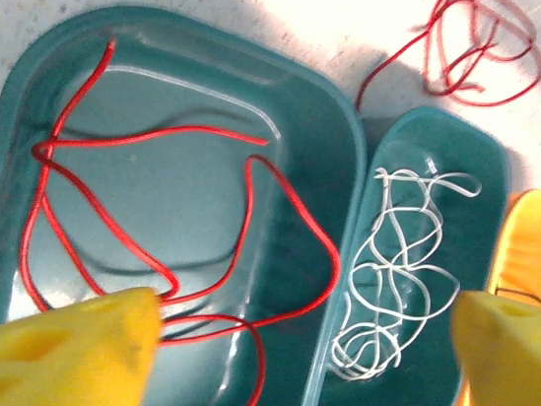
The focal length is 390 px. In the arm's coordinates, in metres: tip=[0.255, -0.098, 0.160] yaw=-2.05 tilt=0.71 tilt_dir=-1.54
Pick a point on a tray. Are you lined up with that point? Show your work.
Tray: at (174, 189)
Going straight down, the gripper lands at: (147, 198)
Error right in the image ≈ 0.015 m
Error up in the image ≈ 0.003 m
Image right, in the arm's axes = (cos(yaw), sin(yaw)) = (cos(-2.05), sin(-2.05)) = (-0.461, -0.887)
Image up, in the arm's axes = (-sin(yaw), cos(yaw)) = (0.887, -0.461)
Move = error right × image right + error up × image up = 0.015 × (-0.461, -0.887) + 0.003 × (0.887, -0.461) = (-0.004, -0.015) m
Target = tip + move = (0.255, -0.098) + (-0.004, -0.015) = (0.251, -0.113) m
Length of the move = √((-0.004)² + (-0.015)²) = 0.016 m
Lined up (within 0.02 m)? 0.016 < 0.02, so yes
